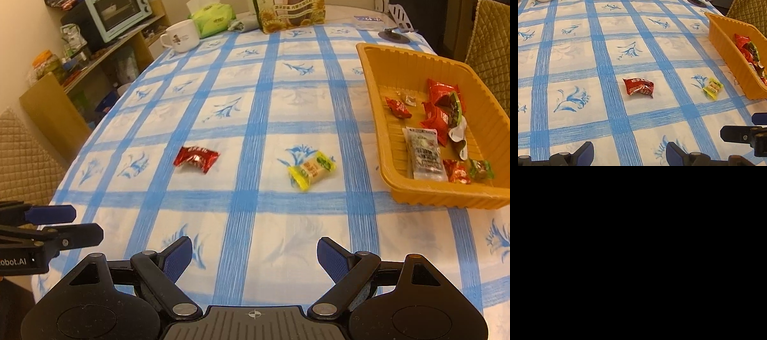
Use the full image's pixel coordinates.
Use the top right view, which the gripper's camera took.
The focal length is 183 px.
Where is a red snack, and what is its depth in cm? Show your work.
Location: (638, 87)
Endpoints: (625, 86), (653, 88)
Apparent size = sqrt((653 - 625)**2 + (88 - 86)**2) = 28 px
Physical size ~ 4.7 cm
Distance from the camera = focal length * physical size / apparent size = 183 * 4.7 / 28 = 30.7 cm
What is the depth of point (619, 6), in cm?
50.9
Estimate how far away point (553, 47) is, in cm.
35.5
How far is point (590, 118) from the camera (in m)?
0.262
